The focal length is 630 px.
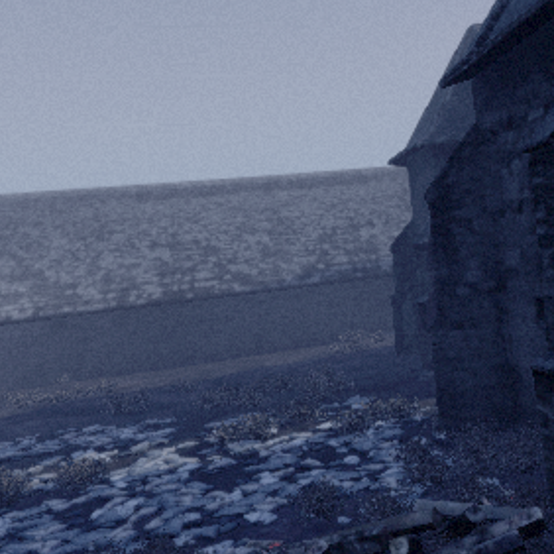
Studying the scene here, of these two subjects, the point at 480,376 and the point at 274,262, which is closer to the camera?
the point at 480,376

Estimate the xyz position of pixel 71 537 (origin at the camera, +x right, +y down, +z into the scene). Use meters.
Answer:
(-2.99, 3.95, 10.82)

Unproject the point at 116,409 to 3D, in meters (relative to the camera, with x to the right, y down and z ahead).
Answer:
(-4.48, 3.84, 20.32)

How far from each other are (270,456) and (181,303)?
1741cm

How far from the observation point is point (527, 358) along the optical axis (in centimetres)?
1107

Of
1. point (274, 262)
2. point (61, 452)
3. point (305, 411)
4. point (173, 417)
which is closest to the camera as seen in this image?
point (305, 411)

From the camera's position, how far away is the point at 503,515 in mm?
7740

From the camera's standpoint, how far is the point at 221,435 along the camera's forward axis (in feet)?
49.5

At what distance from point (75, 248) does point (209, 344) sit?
817 cm

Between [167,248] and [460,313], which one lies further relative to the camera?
[167,248]

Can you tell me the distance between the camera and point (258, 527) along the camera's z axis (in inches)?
393

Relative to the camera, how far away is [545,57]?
9181 mm

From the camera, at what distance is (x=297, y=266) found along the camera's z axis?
31256mm

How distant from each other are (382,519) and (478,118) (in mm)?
7683

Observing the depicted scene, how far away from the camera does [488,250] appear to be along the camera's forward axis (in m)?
11.8

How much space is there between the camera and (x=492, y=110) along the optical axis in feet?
37.1

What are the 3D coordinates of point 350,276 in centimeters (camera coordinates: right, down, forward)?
(376, -10, 3061)

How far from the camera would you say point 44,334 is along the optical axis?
29.6 meters

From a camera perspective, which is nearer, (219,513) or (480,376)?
(219,513)

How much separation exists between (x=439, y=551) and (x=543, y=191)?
4.56m

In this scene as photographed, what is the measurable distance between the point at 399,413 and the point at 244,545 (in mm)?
6074

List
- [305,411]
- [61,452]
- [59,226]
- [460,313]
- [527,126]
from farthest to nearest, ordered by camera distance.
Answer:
1. [59,226]
2. [61,452]
3. [305,411]
4. [460,313]
5. [527,126]

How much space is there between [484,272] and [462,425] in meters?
2.99
